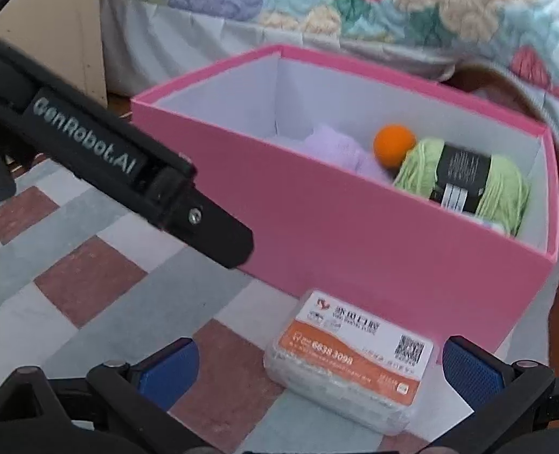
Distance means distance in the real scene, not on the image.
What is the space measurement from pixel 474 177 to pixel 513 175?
3.6cm

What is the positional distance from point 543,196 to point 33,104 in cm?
29.3

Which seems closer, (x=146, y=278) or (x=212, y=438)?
(x=212, y=438)

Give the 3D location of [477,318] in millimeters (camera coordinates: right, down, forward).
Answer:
(109, 50, 199)

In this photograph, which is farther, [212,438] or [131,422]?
[212,438]

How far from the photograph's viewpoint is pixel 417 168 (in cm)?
30.7

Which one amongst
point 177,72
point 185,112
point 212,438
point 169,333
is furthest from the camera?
point 177,72

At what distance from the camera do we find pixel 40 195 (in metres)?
0.35

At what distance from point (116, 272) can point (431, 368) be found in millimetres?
234

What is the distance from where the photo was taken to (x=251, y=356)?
0.24 metres

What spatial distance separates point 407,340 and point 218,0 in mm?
446

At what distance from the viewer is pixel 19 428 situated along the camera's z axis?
5.6cm

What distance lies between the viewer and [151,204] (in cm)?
10.7

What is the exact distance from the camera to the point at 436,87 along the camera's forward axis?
333 mm

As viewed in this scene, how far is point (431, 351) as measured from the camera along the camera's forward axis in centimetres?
21.1

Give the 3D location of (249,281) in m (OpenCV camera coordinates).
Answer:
(-0.022, 0.039, 0.288)

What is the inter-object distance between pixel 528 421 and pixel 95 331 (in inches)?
9.96

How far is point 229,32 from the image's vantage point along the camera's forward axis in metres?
0.46

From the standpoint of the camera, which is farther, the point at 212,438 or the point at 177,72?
the point at 177,72

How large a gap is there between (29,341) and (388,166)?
320 millimetres

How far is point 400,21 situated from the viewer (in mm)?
382

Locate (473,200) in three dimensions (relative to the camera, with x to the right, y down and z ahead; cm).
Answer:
(15.4, -2.3, 29.3)

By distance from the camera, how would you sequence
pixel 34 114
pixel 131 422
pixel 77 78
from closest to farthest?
pixel 131 422 → pixel 34 114 → pixel 77 78
